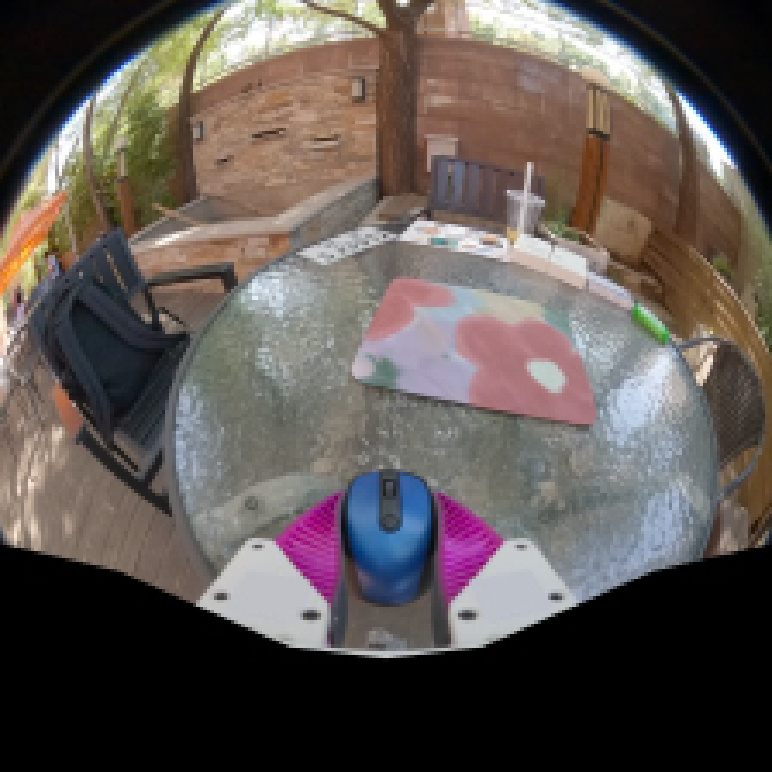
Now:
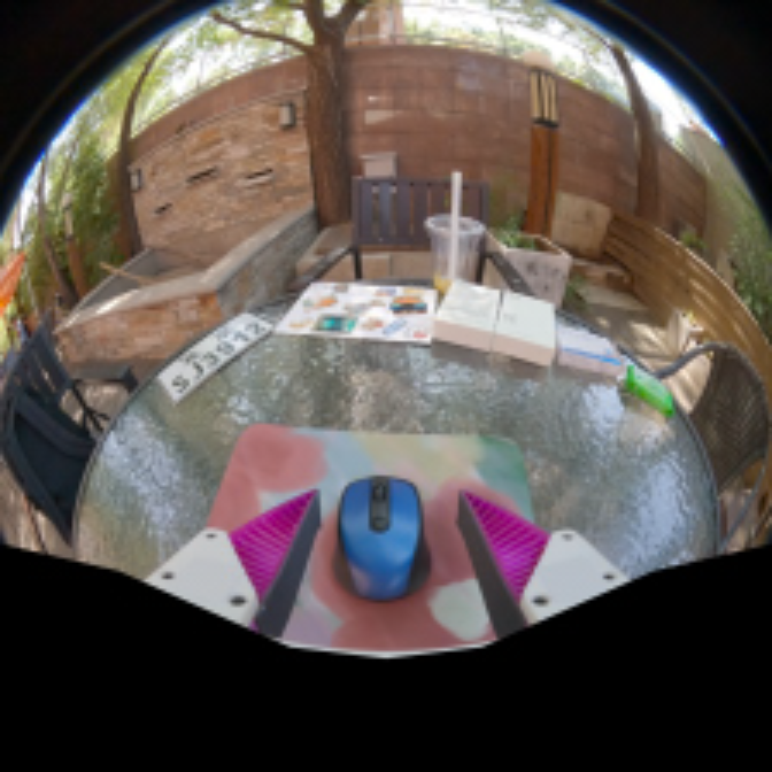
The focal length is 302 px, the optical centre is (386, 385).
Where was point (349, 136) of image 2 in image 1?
[415, 116]
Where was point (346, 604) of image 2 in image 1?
[478, 359]
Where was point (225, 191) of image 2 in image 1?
[290, 150]
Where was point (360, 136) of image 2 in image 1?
[425, 117]
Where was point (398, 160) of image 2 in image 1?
[460, 144]
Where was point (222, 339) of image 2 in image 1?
[355, 238]
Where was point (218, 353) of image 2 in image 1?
[356, 244]
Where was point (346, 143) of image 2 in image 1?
[412, 122]
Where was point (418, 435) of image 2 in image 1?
[508, 297]
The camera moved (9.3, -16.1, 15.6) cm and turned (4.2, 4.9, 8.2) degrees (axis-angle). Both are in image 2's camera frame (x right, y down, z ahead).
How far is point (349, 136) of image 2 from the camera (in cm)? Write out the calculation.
Same point in image 1: (415, 116)
Lens distortion: too large to triangulate
Depth: about 222.7 cm
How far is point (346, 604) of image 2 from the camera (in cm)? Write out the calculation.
Same point in image 1: (478, 359)
Lens distortion: too large to triangulate
Depth: about 15.9 cm
